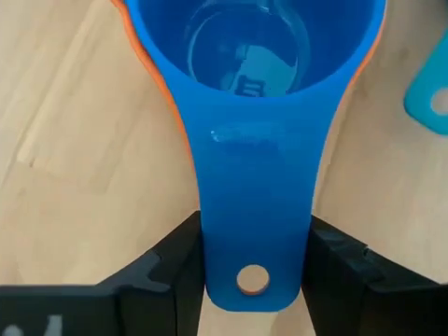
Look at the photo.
(1) depth check: the surface at (58, 279) vs the surface at (256, 303), which is farther
Solution: The surface at (58, 279)
(2) How far back from the lens is the dark blue cup at (248, 56)?
Solution: 121mm
(3) Please compute the straight-line distance between the surface at (8, 141) and the dark blue cup at (248, 56).
Solution: 125mm
(4) How far is it from the surface at (392, 101) over to the surface at (218, 245)?
Solution: 121mm
